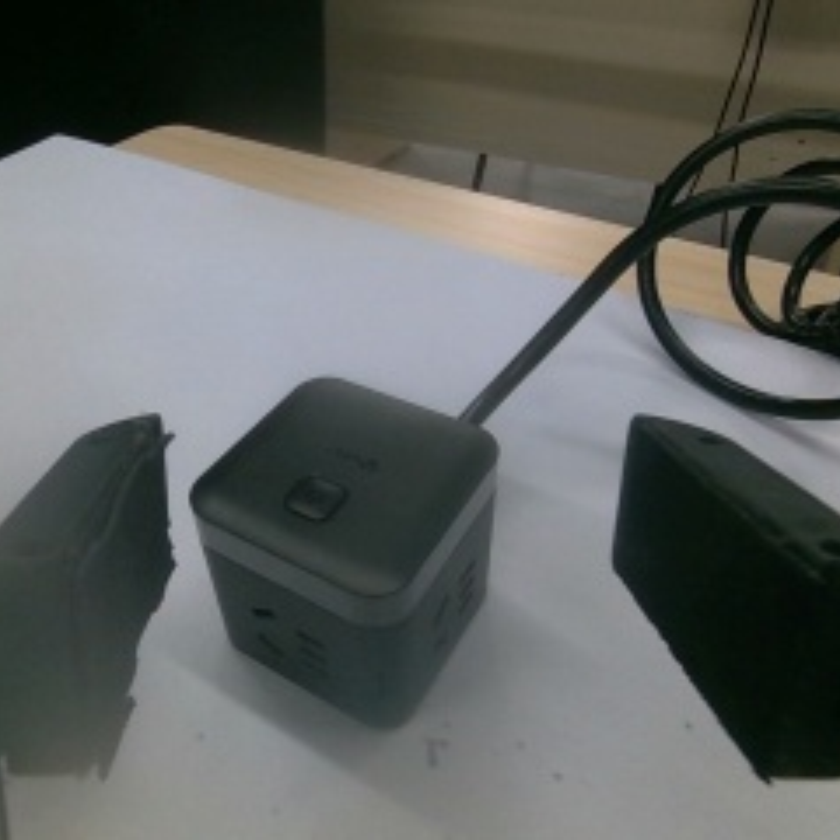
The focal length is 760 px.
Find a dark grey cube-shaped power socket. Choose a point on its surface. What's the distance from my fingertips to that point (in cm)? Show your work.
Where the fingertips would meet: pixel (384, 463), depth ≈ 11.2 cm
Dark grey cube-shaped power socket: pixel (344, 502), depth ≈ 17.4 cm
Ahead = object depth - fingertip depth = 17.4 - 11.2 = 6.2 cm
Right of the fingertips ≈ -0.4 cm
Down from the fingertips ≈ 1.2 cm
Straight-line distance = √(ahead² + right² + down²) = √(6.2² + (-0.4)² + 1.2²) = 6.3 cm
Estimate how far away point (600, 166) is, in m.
1.366
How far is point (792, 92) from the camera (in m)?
1.142
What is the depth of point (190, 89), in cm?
95.3
